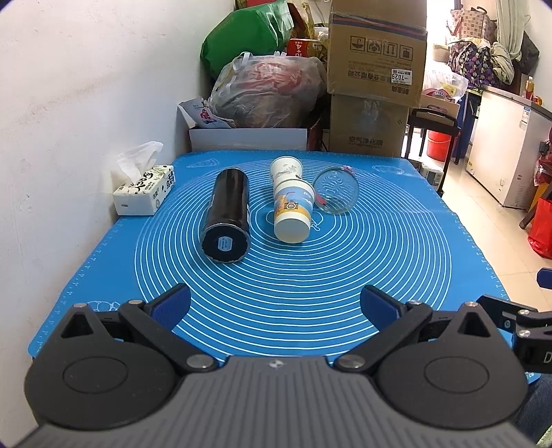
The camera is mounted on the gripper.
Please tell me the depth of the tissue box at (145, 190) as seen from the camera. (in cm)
43.1 cm
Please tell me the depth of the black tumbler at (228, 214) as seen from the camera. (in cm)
34.5 cm
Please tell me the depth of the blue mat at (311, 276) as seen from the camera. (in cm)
33.7 cm
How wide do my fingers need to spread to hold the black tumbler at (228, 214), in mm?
61 mm
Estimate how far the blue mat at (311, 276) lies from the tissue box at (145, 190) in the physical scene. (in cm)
33.3 cm
